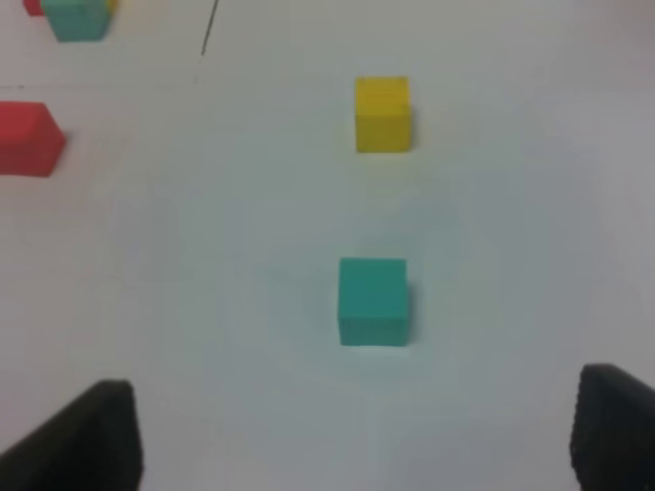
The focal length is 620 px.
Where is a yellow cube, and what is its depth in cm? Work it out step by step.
Location: (381, 114)
Edges: (383, 77), (383, 151)
Size in the image = 151 - 77 = 74 px
Physical size: about 5.5 cm
Depth = focal length * physical size / size in the image = 620 * 5.5 / 74 = 46.1 cm
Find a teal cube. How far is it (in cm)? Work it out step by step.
Location: (374, 299)
Edges: (374, 258), (374, 345)
Size in the image = 345 - 258 = 87 px
Physical size: about 5.2 cm
Depth = focal length * physical size / size in the image = 620 * 5.2 / 87 = 37.1 cm
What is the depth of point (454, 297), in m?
0.397
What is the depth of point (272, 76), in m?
0.531
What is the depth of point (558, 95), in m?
0.499
